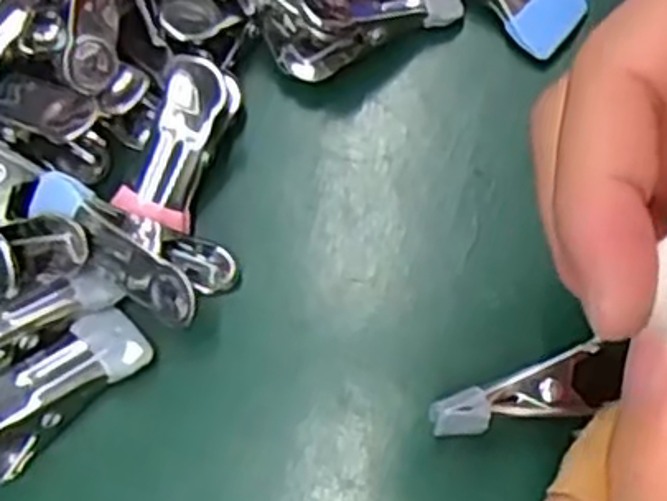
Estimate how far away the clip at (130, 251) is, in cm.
25.2
